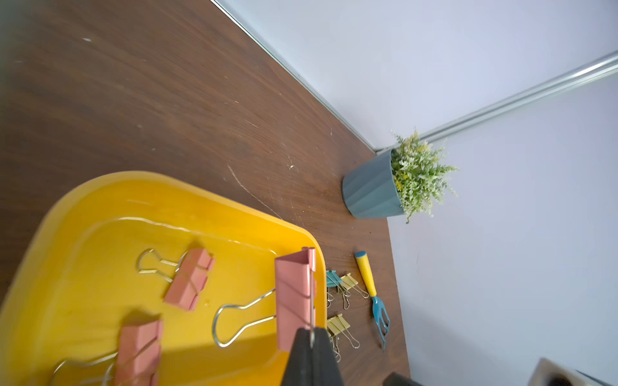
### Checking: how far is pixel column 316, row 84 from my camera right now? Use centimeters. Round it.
49 centimeters

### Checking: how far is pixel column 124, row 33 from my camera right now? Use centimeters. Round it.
22 centimeters

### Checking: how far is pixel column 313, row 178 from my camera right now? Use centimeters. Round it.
43 centimeters

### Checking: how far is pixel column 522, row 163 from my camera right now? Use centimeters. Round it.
57 centimeters

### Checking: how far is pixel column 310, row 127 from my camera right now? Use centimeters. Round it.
46 centimeters

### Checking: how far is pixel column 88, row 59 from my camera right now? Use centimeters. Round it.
19 centimeters

